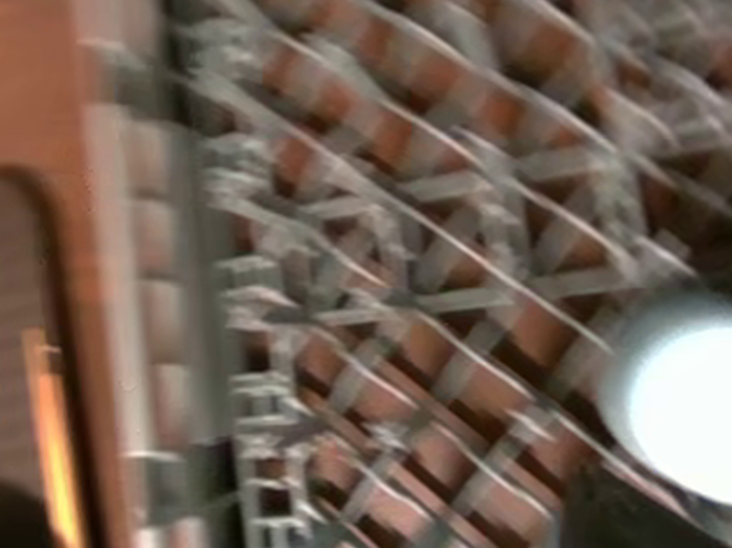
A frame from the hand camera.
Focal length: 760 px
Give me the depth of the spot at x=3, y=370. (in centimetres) 45 centimetres
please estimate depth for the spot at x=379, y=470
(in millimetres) 378 millimetres
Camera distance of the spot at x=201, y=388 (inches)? 14 inches
